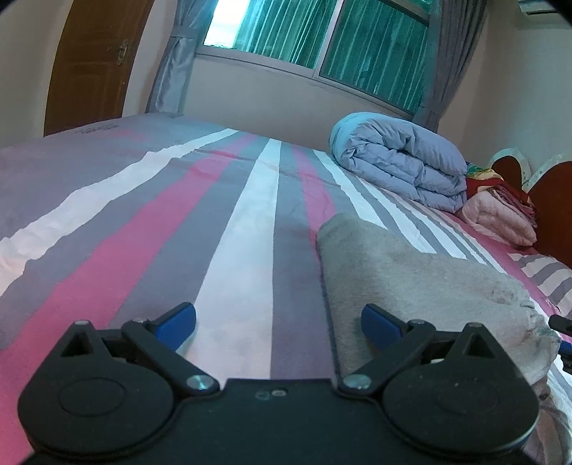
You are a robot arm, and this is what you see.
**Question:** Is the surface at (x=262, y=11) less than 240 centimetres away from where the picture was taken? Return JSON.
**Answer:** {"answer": true}

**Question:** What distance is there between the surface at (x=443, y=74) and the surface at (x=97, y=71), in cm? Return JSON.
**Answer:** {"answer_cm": 251.6}

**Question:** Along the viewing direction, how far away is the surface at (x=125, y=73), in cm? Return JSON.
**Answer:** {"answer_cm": 133.5}

